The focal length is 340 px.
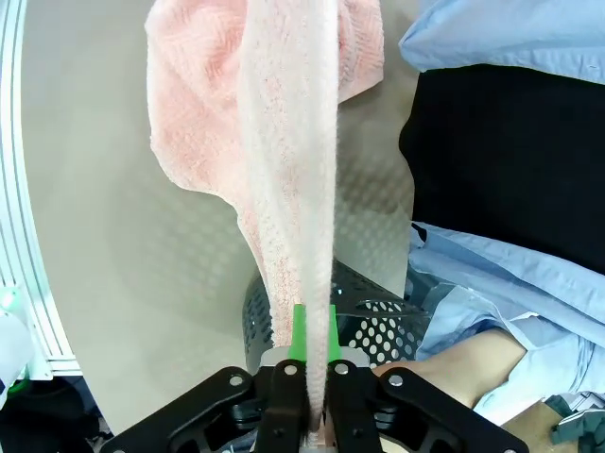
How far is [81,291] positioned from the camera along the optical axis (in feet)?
1.402

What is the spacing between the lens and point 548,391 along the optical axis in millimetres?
275

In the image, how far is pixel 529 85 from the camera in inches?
12.71

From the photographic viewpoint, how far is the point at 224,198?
1.479ft

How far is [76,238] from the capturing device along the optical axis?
405mm

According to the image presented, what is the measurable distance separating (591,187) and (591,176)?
0.041ft

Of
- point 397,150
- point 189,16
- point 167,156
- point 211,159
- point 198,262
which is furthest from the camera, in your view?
point 397,150

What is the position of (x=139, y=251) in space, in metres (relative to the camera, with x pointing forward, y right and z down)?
(0.440, -0.230, 0.027)

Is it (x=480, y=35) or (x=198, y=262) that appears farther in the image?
(x=198, y=262)

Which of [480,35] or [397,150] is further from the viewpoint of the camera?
[397,150]

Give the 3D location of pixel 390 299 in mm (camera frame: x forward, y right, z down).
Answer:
(341, 90, 69)

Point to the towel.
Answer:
(288, 180)

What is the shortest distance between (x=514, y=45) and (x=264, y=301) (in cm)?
44.5

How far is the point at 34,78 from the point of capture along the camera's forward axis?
0.320 m

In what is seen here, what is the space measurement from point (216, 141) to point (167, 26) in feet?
0.512

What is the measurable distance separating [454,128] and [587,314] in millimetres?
303

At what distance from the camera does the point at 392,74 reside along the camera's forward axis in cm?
47.1

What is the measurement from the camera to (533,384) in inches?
10.50
